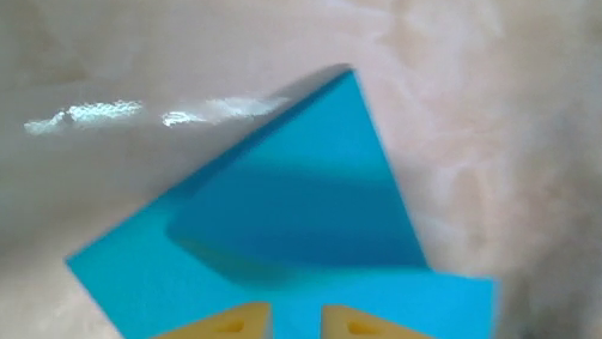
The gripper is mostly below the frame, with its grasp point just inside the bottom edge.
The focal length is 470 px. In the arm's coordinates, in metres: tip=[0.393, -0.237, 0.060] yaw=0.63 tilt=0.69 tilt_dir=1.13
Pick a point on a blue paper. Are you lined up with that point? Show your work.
Blue paper: pixel (266, 216)
Going straight down, the gripper lands at: (210, 264)
Offset right in the picture ≈ 0.016 m
Offset up in the picture ≈ 0.010 m
Picture right, in the arm's axes = (cos(yaw), sin(yaw)) = (cos(0.63), sin(0.63)) = (0.808, 0.589)
Picture up, in the arm's axes = (-sin(yaw), cos(yaw)) = (-0.589, 0.808)
Move = offset right × picture right + offset up × picture up = 0.016 × (0.808, 0.589) + 0.010 × (-0.589, 0.808) = (0.007, 0.018) m
Target = tip + move = (0.393, -0.237) + (0.007, 0.018) = (0.400, -0.219) m
Length of the move = √(0.007² + 0.018²) = 0.019 m
Lined up (within 0.02 m)? 0.019 < 0.02, so yes
